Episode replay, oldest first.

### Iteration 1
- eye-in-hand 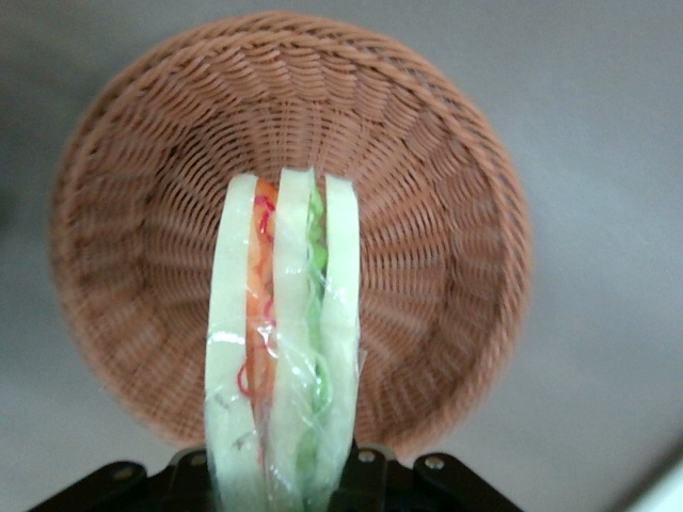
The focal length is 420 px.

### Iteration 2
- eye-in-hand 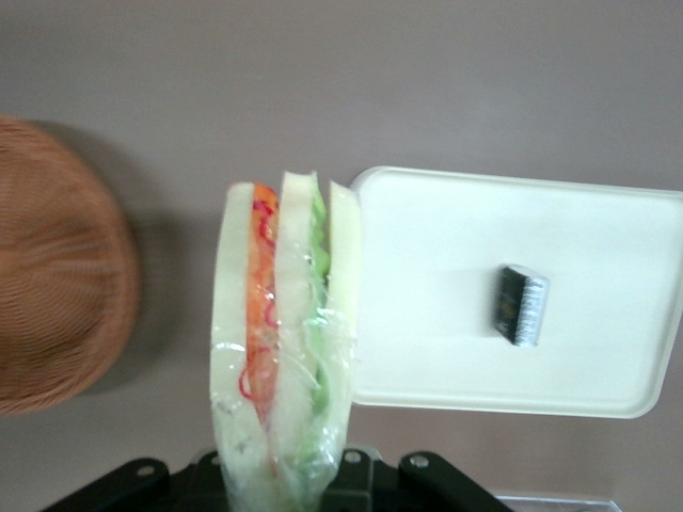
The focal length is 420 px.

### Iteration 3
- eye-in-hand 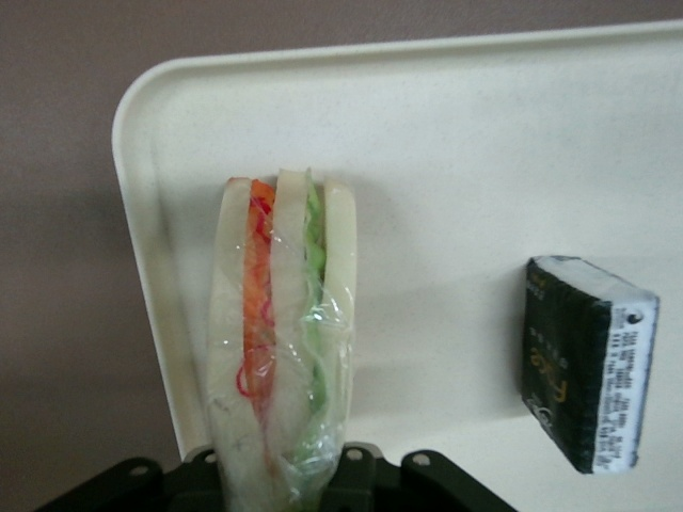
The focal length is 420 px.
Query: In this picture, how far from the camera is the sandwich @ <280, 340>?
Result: 12.0 centimetres.
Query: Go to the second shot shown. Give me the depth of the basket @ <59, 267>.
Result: 42.0 centimetres.
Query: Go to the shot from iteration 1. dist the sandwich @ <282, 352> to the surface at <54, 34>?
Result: 28.1 centimetres.
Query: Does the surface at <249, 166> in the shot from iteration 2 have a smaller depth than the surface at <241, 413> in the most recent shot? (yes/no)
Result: No.
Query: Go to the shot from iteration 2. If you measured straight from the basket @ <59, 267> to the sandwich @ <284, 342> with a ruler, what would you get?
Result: 41.4 centimetres.
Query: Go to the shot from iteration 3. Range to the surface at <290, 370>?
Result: 11.6 centimetres.
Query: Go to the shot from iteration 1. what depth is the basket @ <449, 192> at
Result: 26.2 centimetres.
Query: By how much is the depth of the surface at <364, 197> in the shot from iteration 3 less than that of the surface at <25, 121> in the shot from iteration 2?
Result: 22.5 centimetres.
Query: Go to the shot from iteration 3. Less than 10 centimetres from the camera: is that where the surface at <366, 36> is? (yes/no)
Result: No.
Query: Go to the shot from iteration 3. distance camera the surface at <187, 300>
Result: 19.0 centimetres.
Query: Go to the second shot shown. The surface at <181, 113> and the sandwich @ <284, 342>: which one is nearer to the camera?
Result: The sandwich @ <284, 342>.
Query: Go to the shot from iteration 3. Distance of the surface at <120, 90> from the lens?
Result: 16.8 centimetres.
